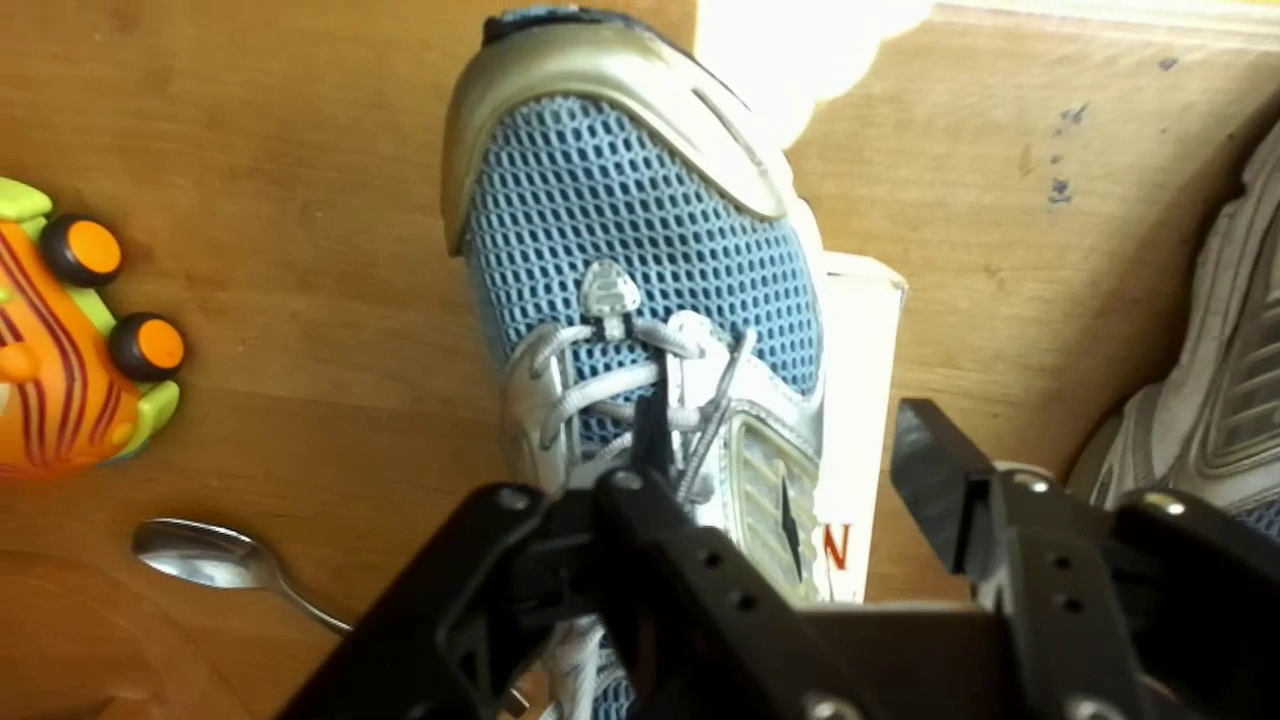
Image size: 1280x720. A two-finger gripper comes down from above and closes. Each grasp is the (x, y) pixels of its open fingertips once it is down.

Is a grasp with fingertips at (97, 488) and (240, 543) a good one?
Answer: No

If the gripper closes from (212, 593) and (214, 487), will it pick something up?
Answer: Yes

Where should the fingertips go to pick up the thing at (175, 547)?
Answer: [[204, 597], [253, 498]]

